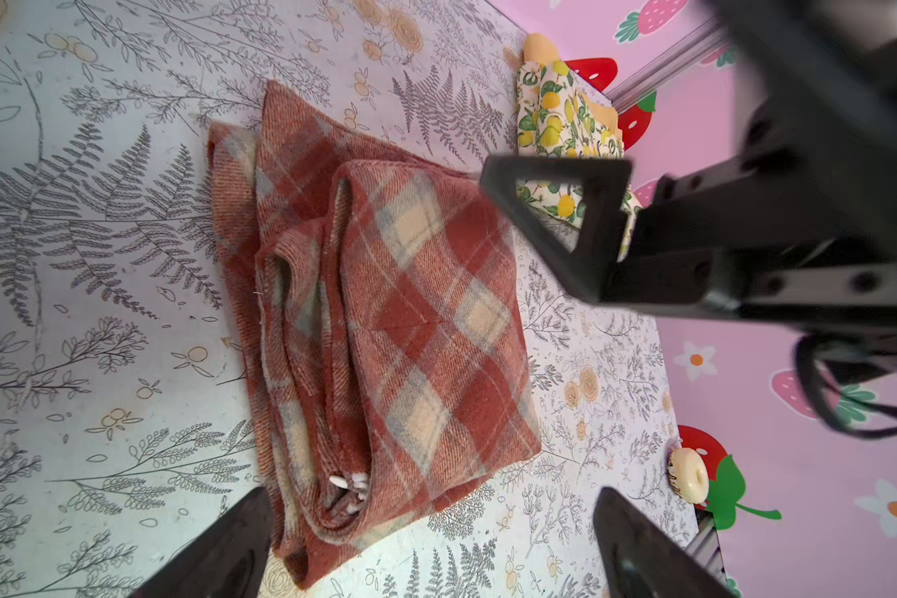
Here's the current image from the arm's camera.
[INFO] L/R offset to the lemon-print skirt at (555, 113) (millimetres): right by 140
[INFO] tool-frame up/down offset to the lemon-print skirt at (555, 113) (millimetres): up by 107
